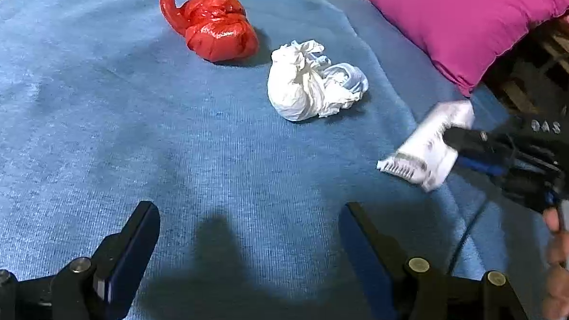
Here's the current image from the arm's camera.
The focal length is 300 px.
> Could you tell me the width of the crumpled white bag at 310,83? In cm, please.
Approximately 6.0 cm.
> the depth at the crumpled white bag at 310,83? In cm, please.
Approximately 21.3 cm.
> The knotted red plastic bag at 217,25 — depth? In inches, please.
Approximately 9.3 in.
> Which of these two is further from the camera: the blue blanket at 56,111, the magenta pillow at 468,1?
The magenta pillow.
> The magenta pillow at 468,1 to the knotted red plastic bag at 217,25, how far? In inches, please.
Approximately 18.5 in.
